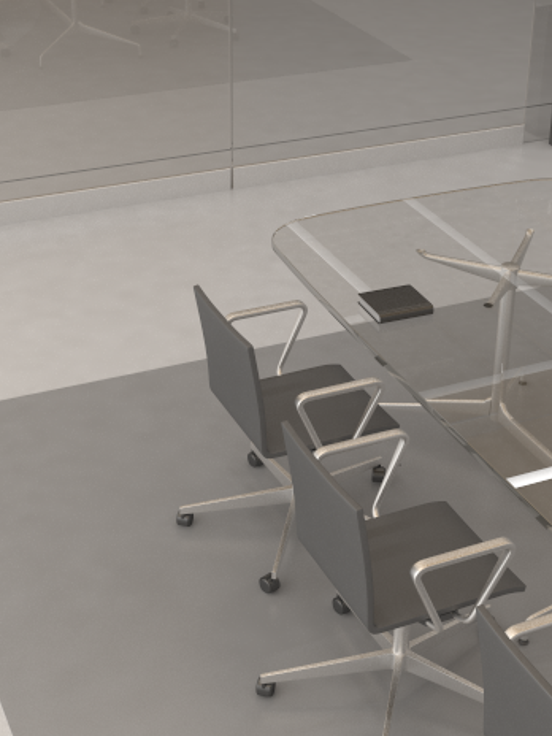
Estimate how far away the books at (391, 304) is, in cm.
430.1
